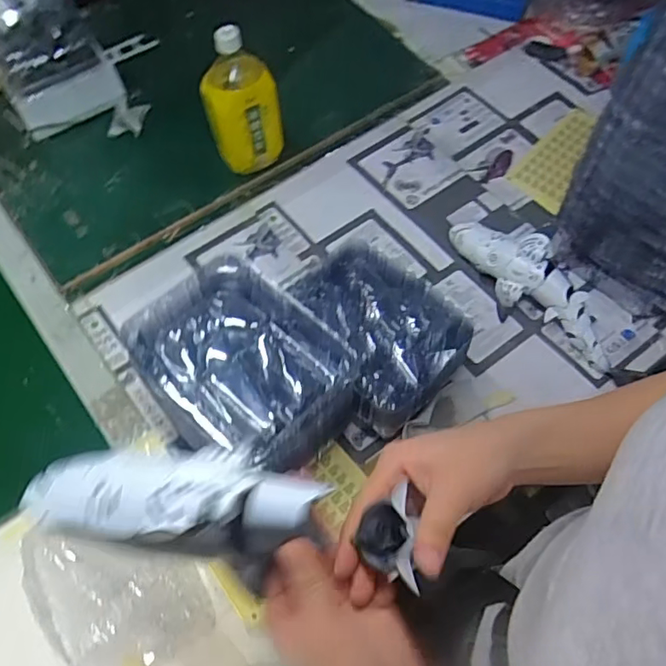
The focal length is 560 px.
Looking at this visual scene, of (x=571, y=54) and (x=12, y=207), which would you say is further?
(x=571, y=54)

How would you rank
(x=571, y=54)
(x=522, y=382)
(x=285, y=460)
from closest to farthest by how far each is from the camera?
(x=285, y=460) → (x=522, y=382) → (x=571, y=54)

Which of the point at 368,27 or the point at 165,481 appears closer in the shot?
the point at 165,481

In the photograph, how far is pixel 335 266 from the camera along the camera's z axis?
755mm

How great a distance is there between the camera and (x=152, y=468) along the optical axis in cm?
32.3

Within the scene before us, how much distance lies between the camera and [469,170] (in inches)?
36.75

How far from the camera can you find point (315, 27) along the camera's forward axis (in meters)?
1.11

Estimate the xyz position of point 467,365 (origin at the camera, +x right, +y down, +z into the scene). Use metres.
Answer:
(0.181, 0.048, 0.759)

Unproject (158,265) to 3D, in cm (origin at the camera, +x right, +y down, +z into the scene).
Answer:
(-26.0, -9.4, 83.9)

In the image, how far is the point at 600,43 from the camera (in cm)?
102.5

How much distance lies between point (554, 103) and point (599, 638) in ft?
3.12

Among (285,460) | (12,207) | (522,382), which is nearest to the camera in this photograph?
(285,460)

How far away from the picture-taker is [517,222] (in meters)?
0.88

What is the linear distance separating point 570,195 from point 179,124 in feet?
2.17

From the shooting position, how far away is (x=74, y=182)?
91.7 centimetres

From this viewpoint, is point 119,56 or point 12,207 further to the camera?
point 119,56

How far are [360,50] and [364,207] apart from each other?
371mm

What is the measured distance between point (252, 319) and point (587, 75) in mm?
779

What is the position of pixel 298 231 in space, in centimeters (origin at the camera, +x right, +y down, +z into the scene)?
(-5.3, -14.8, 87.5)

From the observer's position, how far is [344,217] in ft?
2.92

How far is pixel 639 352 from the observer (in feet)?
2.48

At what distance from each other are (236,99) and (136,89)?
0.28m

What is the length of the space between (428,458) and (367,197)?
0.62 meters
